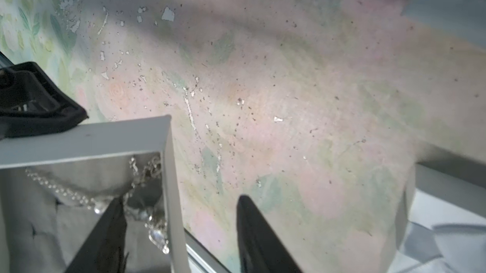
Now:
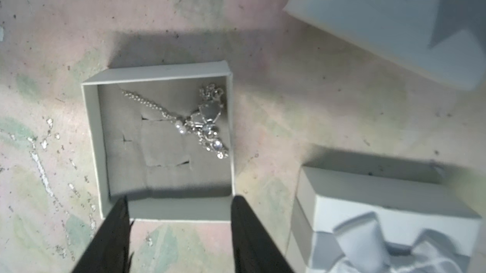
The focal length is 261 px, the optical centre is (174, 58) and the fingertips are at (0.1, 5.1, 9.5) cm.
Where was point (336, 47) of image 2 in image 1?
[476, 49]
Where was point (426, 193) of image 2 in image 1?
out of view
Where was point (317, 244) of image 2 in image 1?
[412, 234]
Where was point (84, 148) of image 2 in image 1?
[218, 101]
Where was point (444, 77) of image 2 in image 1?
out of view
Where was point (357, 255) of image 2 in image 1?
[457, 260]
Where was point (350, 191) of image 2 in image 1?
[469, 201]
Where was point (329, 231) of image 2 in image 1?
[427, 227]
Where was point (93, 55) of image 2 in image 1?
[229, 36]
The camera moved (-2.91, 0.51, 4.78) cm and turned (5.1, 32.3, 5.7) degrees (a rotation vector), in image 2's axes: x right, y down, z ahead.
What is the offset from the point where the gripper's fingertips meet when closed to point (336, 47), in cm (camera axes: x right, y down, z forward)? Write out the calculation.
Match in image 1: (476, 49)
Lens distortion: small
With the camera's turn undone = (476, 49) rotated by (-5.1, -32.3, -5.7) degrees = (252, 57)
Disparity in x = 252 - 336 = -84 px
Pixels from centre = 252 - 174 = 78 px
Depth = (focal length * move right - pixels from centre * move ahead) / disparity = (261 * (-2.91) - 78 * 4.78) / (-84) = (-759.51 - 372.84) / (-84) = -1132.35 / (-84) = 13.5 cm
Right of the camera = (x - centre x) * depth / focal length = (336 - 174) * 13.5 / 261 = 8.4 cm
Down from the camera = (y - centre y) * depth / focal length = (47 - 58) * 13.5 / 261 = -0.6 cm
From the fingertips = (right, down, depth) - fingertips = (8.4, -0.6, 13.5) - (0.1, 5.1, 9.5) = (8.3, -5.7, 4.0) cm
Between the fingers? no
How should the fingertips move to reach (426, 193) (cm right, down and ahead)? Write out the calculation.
Match in image 1: out of view, so can't triangulate
Depth ~ 13.5 cm
Right of the camera ~ 13.1 cm
Down from the camera ~ 6.5 cm
From the fingertips = (right, down, depth) - fingertips = (13.1, 6.5, 13.5) - (0.1, 5.1, 9.5) = (13.0, 1.4, 4.0) cm
Between the fingers? no
